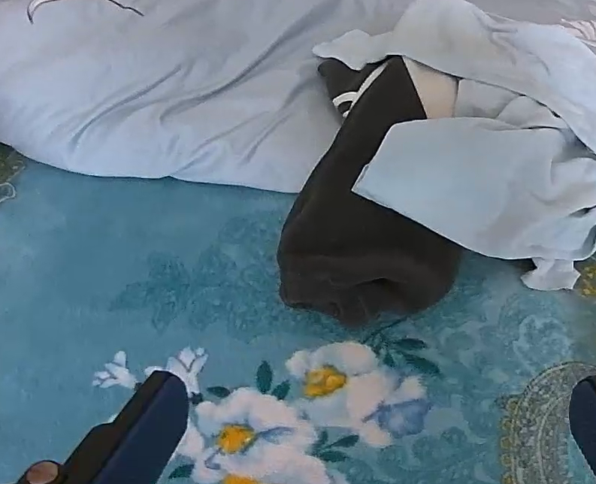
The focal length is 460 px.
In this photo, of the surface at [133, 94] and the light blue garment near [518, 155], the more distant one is the surface at [133, 94].
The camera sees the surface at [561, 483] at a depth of 26.2cm.
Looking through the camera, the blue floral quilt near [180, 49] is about 43.7cm away.
